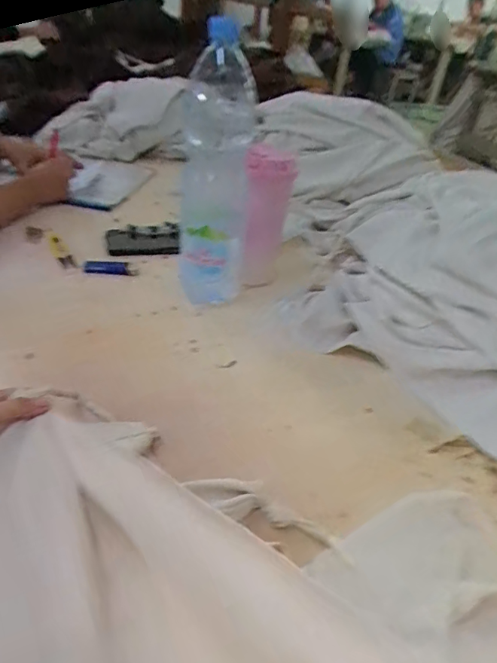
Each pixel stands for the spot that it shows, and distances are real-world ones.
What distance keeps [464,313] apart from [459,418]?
12.6 centimetres

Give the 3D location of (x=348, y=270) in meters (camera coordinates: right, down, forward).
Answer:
(0.147, -0.091, 0.704)

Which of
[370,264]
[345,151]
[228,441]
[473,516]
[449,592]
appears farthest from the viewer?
[345,151]

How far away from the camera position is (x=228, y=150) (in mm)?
536

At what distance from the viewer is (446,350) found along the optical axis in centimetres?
56.0

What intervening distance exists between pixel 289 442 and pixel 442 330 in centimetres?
23.3

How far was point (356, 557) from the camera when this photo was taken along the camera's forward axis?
0.373m

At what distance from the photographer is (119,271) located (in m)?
0.722

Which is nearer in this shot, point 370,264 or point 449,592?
point 449,592

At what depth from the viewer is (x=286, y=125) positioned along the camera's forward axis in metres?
1.048

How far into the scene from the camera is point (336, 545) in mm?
381

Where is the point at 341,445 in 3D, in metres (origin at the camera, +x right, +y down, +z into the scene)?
(0.097, 0.119, 0.497)

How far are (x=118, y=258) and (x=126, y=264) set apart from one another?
0.030 metres

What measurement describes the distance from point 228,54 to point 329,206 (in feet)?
1.610

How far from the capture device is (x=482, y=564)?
387mm

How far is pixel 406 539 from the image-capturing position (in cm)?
38.9

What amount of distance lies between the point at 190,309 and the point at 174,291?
4.1 cm

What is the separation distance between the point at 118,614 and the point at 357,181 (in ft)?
2.831

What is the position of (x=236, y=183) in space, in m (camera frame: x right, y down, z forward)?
(-0.014, -0.182, 0.586)

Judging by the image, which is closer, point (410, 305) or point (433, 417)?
point (433, 417)

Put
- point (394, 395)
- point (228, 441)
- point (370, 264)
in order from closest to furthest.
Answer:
point (228, 441), point (394, 395), point (370, 264)

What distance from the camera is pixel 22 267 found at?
2.299 ft

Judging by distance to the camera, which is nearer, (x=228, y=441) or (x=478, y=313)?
(x=228, y=441)
